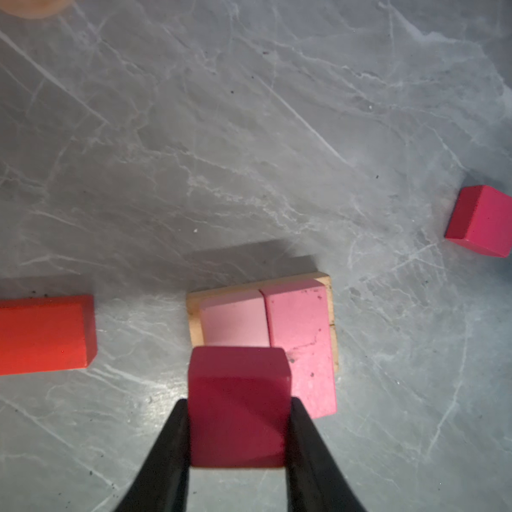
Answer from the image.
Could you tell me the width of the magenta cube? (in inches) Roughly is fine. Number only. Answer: 1
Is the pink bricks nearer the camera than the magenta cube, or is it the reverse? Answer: magenta cube
